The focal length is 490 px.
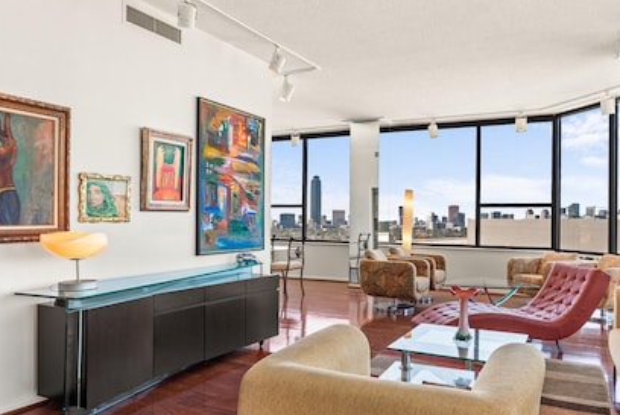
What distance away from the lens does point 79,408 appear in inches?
119

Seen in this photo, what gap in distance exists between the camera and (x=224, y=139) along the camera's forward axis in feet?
15.7

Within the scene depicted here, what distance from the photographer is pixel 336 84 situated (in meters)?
6.33

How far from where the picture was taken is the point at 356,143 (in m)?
8.76

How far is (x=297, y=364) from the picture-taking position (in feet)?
5.82

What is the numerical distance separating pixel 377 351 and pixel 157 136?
2.71 m

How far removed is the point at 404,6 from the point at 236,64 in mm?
1869

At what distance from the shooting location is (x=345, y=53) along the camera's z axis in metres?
5.11

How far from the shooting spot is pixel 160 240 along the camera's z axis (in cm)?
417

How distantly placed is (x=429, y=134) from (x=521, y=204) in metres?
2.01

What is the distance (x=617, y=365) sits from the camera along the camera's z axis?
304cm

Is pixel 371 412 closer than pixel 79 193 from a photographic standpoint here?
Yes

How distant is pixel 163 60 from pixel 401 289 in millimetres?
3939

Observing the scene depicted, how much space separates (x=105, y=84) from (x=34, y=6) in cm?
64

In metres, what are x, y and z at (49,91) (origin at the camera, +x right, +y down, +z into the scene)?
(-1.73, -0.77, 3.35)

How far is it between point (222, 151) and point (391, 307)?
3.25 meters

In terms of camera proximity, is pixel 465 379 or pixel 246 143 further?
pixel 246 143

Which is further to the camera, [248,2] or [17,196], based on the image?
[248,2]

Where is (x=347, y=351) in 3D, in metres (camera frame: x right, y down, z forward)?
(0.17, 0.64, 2.14)

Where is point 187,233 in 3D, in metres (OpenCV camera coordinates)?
(-1.10, 0.24, 4.44)

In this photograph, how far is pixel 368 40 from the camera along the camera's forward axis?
4.70 m

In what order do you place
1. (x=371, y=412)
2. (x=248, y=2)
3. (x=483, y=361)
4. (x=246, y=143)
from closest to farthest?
(x=371, y=412) → (x=483, y=361) → (x=248, y=2) → (x=246, y=143)

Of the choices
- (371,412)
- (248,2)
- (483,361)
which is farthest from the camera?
(248,2)
